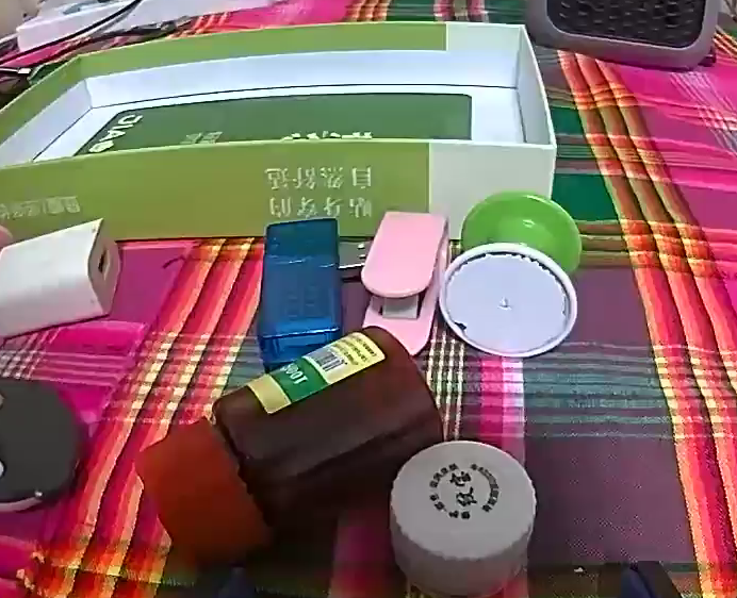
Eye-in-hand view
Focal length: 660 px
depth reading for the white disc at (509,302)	15.6 cm
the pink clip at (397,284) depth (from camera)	15.7 cm
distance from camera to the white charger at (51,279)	18.1 cm
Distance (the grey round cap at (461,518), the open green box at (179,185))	14.6 cm
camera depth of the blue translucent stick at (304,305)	16.6 cm
